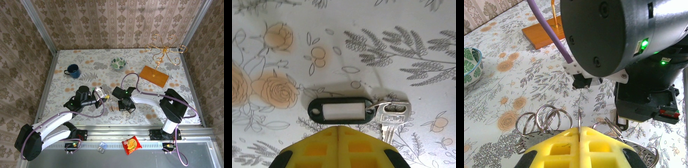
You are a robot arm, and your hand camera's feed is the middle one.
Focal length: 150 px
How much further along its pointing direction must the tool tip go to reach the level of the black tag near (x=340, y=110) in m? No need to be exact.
0.02 m

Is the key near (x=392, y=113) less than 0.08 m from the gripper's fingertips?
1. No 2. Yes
2.

